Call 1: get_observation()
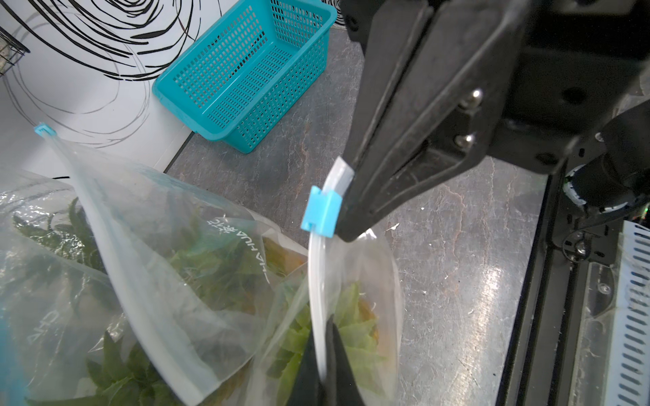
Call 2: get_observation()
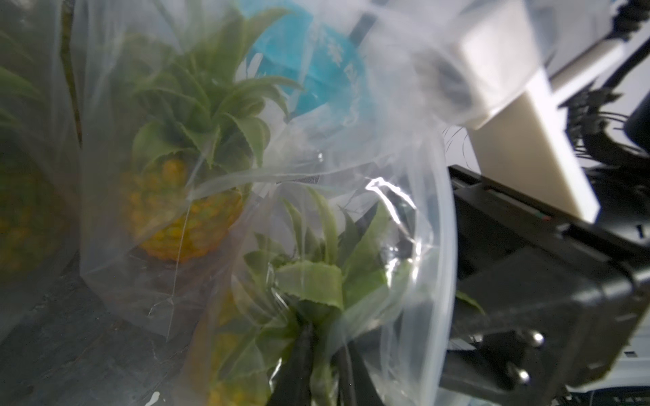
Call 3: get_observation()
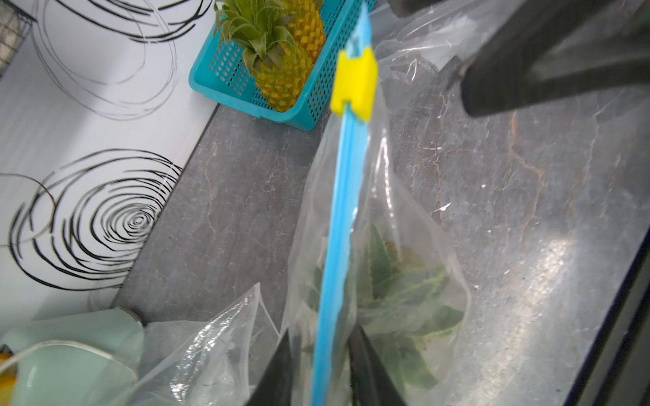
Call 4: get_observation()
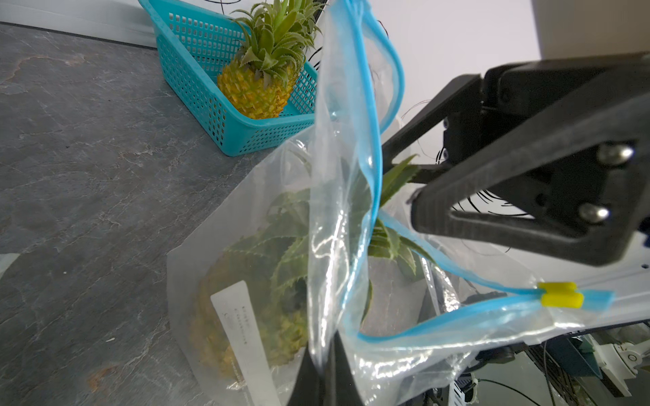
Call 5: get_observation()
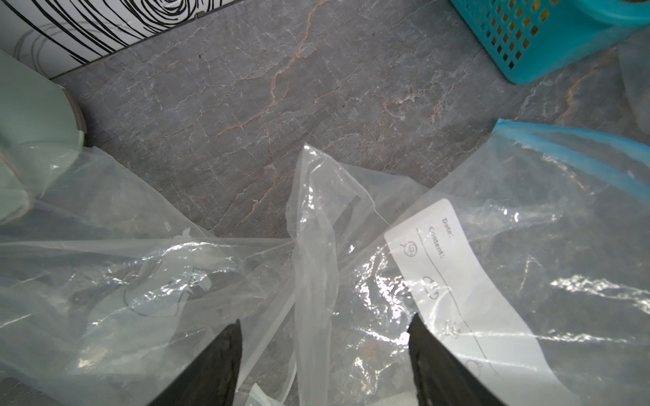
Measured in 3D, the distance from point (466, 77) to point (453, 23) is 7.3 centimeters.
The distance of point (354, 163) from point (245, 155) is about 12.4 centimeters.
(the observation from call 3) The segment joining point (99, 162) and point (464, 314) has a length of 65.4 centimeters.
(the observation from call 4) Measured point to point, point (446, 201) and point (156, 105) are 44.6 centimeters apart.
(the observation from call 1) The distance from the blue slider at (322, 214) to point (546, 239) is 42.0 centimeters.
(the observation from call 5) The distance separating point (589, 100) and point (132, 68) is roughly 54.4 centimeters.
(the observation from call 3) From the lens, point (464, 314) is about 29.0 centimeters away.
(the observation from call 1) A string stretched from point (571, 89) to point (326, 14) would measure 51.5 centimeters.
